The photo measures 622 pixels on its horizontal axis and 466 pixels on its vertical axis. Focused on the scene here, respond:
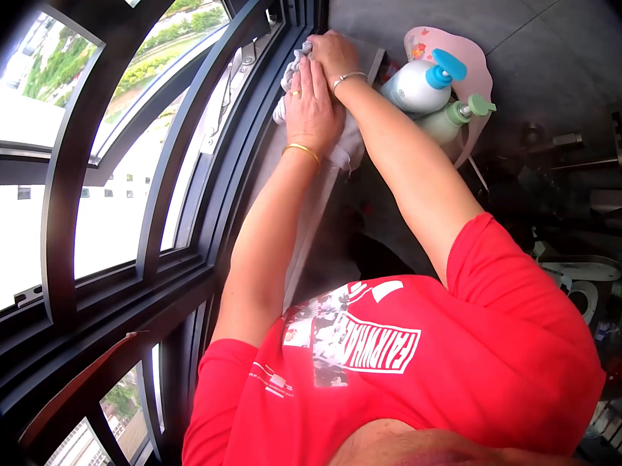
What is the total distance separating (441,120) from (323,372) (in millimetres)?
366

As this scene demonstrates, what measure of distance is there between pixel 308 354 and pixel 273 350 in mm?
34

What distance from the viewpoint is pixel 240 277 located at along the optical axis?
10.36 inches

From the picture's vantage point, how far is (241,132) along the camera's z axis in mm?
355

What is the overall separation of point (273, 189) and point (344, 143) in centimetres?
15.2

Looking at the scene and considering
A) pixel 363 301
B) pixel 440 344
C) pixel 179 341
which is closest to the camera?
pixel 440 344

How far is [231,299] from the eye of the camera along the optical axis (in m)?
0.253

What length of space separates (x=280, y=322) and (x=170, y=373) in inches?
12.25

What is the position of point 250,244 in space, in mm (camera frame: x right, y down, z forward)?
(-72, 13, 281)

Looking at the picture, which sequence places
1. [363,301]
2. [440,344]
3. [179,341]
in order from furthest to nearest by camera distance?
[179,341] > [363,301] > [440,344]

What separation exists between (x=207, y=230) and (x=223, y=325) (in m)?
0.187

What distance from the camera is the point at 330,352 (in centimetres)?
22.6

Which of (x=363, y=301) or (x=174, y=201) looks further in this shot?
(x=174, y=201)

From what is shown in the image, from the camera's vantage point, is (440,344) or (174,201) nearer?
(440,344)

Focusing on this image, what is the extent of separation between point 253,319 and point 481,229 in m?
0.242

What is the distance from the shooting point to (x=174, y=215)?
381 mm

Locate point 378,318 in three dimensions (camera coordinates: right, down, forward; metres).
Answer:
(0.069, 0.087, 0.229)

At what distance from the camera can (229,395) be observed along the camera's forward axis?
164 millimetres

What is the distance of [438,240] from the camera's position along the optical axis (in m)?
0.234

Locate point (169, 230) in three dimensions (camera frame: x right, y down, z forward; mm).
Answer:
(-260, -7, 385)

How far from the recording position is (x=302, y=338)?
0.237 m

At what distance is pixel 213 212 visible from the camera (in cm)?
37.0
